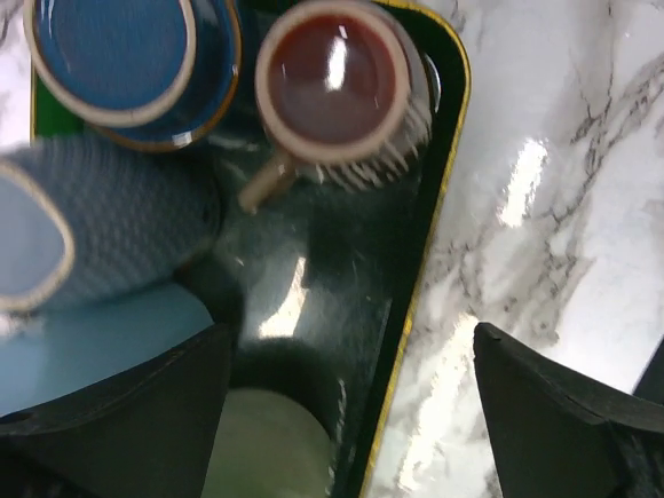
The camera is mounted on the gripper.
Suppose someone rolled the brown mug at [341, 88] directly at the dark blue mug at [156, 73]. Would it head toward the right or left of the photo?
left
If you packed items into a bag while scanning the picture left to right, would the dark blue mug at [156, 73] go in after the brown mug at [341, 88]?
no
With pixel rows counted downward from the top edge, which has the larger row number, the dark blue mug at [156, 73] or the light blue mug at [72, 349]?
the light blue mug
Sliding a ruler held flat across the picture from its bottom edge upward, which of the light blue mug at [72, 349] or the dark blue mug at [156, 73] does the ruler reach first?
the light blue mug
